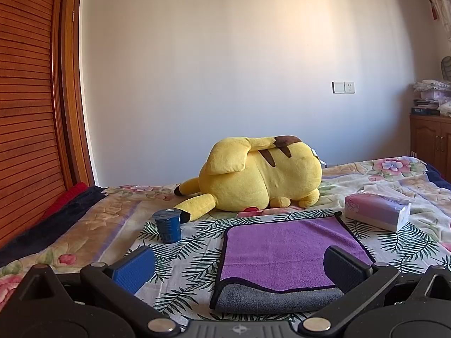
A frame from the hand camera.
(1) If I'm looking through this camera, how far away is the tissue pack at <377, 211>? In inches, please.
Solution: Around 21.5 inches
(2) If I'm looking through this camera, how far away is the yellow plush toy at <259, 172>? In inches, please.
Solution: Around 30.5 inches
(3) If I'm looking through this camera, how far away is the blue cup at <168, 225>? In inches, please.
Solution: Around 22.1 inches
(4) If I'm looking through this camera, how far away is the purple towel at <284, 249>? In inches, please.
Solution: Around 19.8 inches
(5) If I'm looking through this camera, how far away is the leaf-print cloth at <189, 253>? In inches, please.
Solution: Around 20.9 inches
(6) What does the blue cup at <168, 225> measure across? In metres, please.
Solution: Around 0.053 metres
